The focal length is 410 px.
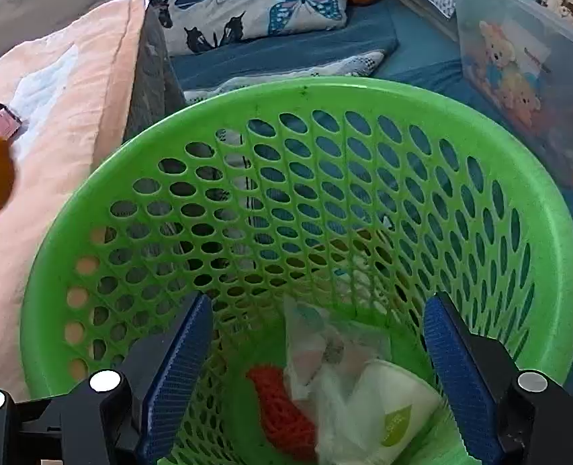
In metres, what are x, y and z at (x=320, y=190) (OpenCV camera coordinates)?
(0.025, -0.032, 0.313)

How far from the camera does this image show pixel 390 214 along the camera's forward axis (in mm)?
302

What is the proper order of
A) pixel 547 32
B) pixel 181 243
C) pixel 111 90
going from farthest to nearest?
pixel 547 32, pixel 111 90, pixel 181 243

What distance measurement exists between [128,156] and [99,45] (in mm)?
265

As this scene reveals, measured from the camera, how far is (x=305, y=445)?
289 mm

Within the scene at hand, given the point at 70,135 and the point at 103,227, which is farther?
the point at 70,135

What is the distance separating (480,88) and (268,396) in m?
0.631

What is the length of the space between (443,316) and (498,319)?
122 mm

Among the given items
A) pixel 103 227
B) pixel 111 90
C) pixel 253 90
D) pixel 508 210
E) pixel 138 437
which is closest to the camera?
pixel 138 437

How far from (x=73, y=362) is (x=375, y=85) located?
23.8cm

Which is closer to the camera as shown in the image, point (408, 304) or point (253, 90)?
point (253, 90)

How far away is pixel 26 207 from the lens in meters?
0.245

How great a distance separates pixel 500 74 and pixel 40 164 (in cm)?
63.8

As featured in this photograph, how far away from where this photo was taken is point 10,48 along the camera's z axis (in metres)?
1.030

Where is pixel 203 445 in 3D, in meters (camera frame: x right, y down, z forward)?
(-0.061, 0.154, 0.267)

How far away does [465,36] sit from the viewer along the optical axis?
631 mm

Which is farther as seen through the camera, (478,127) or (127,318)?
(127,318)

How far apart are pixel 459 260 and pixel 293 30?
2.898ft

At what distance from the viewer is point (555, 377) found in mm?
115

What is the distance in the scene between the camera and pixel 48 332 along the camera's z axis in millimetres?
171

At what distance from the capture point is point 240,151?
11.31 inches

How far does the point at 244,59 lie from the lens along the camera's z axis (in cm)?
93.1

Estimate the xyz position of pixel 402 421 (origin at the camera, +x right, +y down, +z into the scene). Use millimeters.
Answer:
(83, 142, 276)
